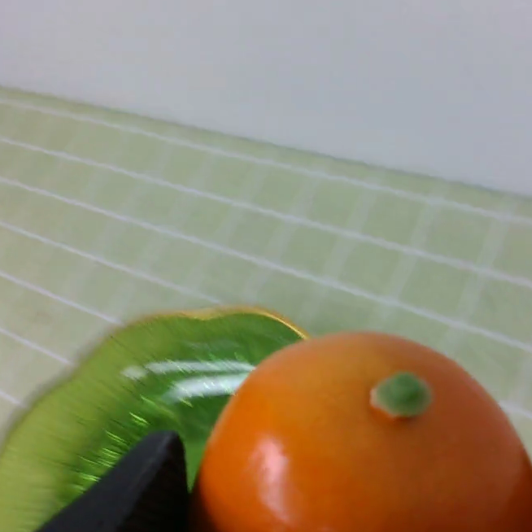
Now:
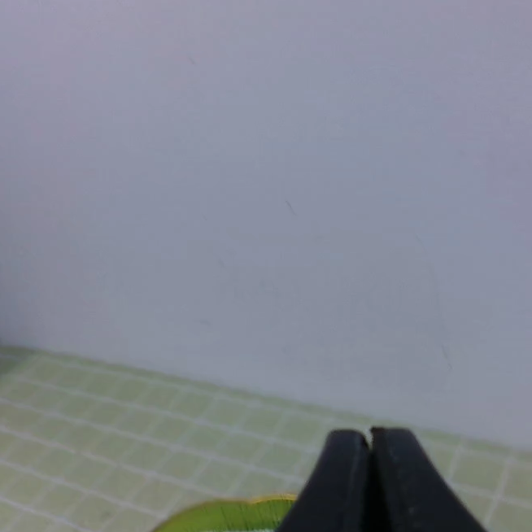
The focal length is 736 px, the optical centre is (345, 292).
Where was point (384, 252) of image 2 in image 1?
out of view
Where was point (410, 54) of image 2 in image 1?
out of view
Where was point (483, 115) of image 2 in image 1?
out of view
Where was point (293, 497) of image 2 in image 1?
[265, 296]
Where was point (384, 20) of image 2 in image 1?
out of view
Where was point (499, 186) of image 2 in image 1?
out of view
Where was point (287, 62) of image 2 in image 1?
out of view
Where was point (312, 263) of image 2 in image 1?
out of view
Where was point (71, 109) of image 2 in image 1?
out of view
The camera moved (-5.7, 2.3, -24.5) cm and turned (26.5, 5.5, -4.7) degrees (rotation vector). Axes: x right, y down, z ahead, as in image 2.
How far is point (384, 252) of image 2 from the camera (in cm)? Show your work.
Match in image 1: out of view, so can't triangulate
Depth ≈ 61.6 cm
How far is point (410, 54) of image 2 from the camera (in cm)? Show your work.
Match in image 1: out of view, so can't triangulate
Depth ≈ 49.6 cm
